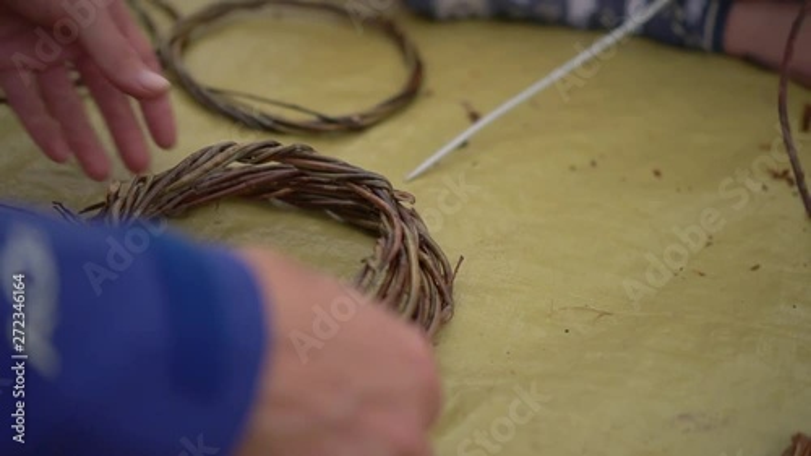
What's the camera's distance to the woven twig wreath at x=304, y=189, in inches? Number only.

40.7

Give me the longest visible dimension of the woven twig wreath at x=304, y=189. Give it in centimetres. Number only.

24.0

